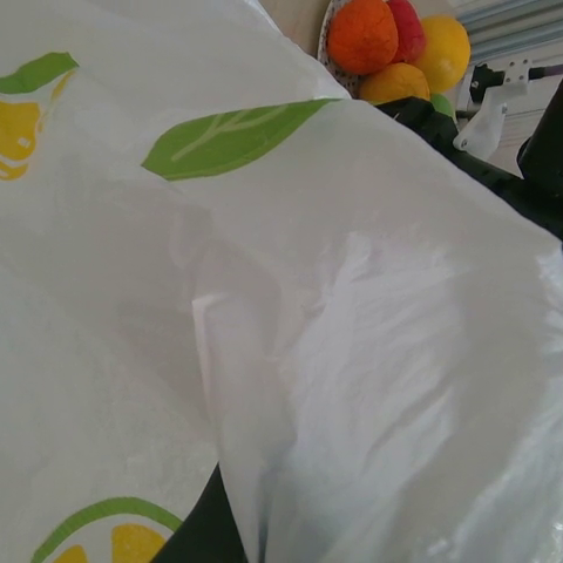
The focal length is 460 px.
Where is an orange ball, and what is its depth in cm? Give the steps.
Location: (363, 34)
Endpoints: (329, 36), (397, 36)
Span in pixels = 397 - 329 = 68 px
True span: about 6.0 cm
Depth = focal length * true span / span in pixels = 460 * 6.0 / 68 = 40.6 cm
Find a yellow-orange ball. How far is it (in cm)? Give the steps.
Location: (399, 81)
Endpoints: (362, 85), (426, 80)
Span in pixels = sqrt((426 - 362)^2 + (85 - 80)^2) = 64 px
True span: about 6.0 cm
Depth = focal length * true span / span in pixels = 460 * 6.0 / 64 = 43.1 cm
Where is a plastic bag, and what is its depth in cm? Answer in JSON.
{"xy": [162, 252], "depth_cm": 24.5}
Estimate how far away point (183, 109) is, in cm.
26.1
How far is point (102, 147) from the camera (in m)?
0.249
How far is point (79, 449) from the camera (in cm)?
24.1
